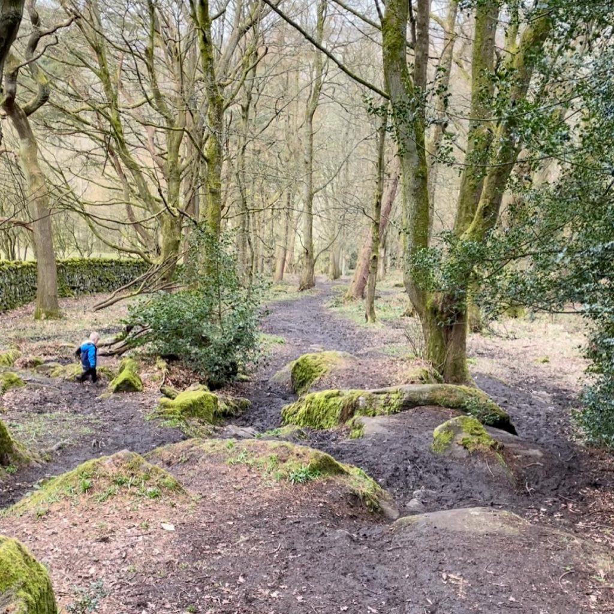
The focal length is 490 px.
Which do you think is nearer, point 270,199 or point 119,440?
point 119,440

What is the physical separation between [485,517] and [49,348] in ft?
32.4

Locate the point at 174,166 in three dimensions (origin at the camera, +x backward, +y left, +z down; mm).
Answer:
(-14422, 3900, -4129)

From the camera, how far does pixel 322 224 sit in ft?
116

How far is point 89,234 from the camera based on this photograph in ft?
102

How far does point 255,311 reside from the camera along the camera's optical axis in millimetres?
9930

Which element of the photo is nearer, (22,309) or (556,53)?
(556,53)

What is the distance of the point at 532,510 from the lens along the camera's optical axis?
5.04 meters

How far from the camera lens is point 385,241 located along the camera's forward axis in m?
31.2

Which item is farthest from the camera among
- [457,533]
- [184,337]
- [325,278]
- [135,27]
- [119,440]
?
[325,278]

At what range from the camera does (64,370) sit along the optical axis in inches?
353

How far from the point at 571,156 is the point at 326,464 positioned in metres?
3.79

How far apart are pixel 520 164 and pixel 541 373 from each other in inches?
256

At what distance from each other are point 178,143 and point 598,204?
12189mm

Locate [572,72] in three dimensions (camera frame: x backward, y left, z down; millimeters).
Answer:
(-4508, -2441, -2155)

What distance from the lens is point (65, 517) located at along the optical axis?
3559mm

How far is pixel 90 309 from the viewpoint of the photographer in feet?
57.2

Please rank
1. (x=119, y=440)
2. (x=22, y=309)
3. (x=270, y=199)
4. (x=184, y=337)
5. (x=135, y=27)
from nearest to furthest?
(x=119, y=440)
(x=184, y=337)
(x=135, y=27)
(x=22, y=309)
(x=270, y=199)

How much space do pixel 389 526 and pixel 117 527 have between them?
2.20m

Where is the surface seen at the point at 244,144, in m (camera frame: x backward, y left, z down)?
(-14.91, 1.90, -4.94)

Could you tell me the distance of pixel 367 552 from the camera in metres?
3.58

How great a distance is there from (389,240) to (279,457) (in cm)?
3396

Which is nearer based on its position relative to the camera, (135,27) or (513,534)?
(513,534)
